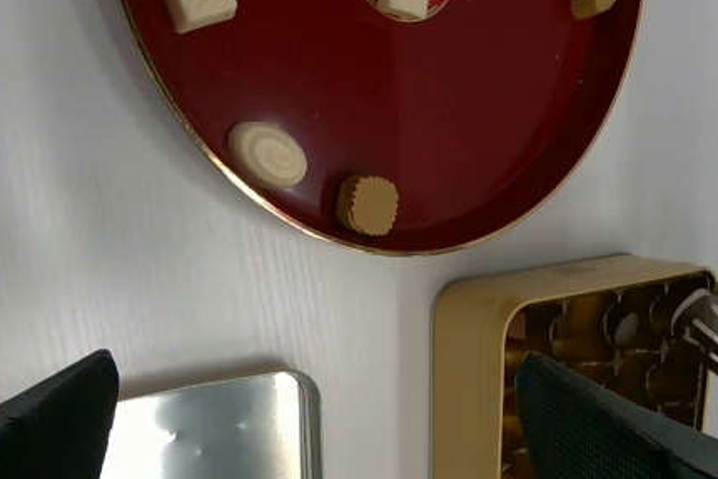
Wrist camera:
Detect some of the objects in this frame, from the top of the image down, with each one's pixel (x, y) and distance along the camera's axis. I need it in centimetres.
- white chocolate: [266, 154], 29.2 cm
- light brown chocolate: [366, 206], 31.4 cm

